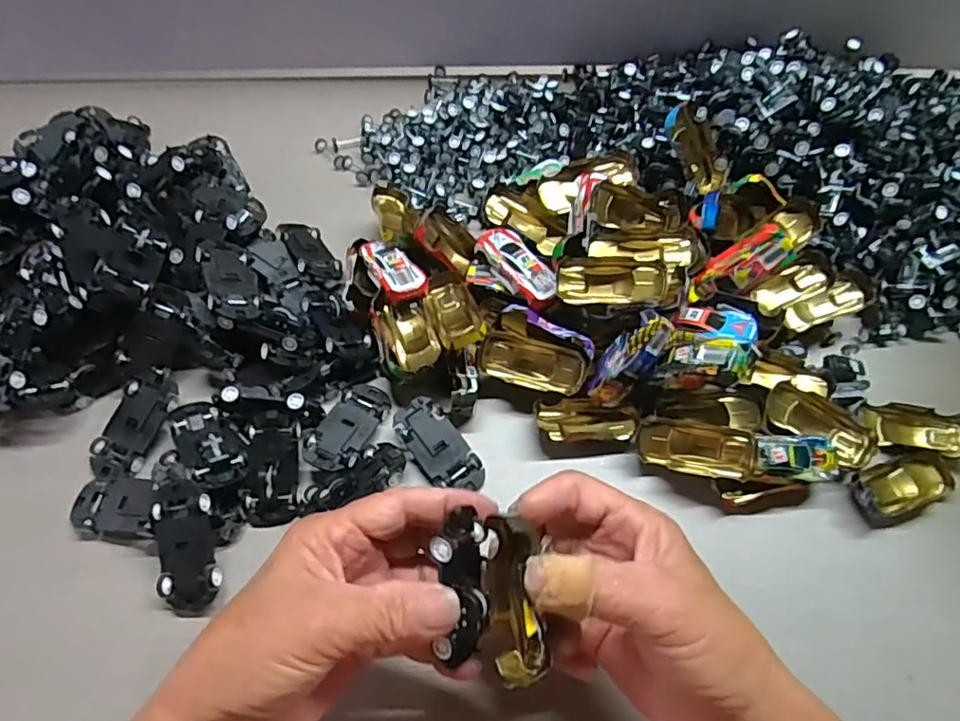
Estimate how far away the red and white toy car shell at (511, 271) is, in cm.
37.1
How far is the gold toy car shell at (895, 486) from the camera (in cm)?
34.9
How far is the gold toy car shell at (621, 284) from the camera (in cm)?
35.2
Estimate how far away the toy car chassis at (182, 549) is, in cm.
30.5
